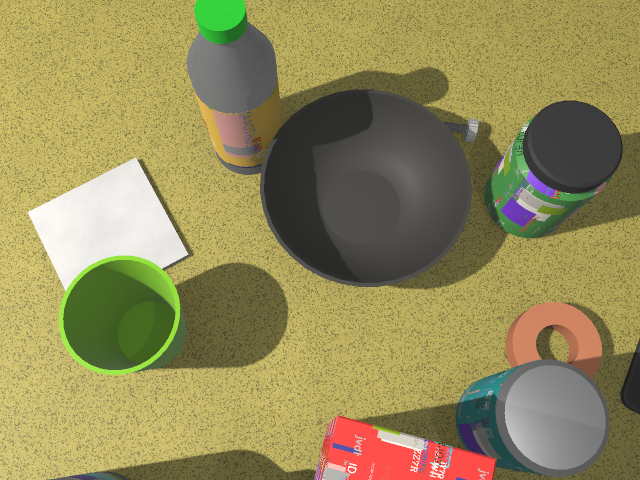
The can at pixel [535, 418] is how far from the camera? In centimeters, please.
About 37.7cm.

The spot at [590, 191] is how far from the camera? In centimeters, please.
About 44.5cm.

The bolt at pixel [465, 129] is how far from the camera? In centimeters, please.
About 55.0cm.

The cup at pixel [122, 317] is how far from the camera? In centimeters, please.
About 51.0cm.

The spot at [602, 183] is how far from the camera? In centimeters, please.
About 43.8cm.

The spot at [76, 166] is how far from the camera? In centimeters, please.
About 55.0cm.

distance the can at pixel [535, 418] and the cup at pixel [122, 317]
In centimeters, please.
Around 31.0cm, point to point.

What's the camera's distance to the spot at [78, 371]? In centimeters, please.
It's about 50.2cm away.

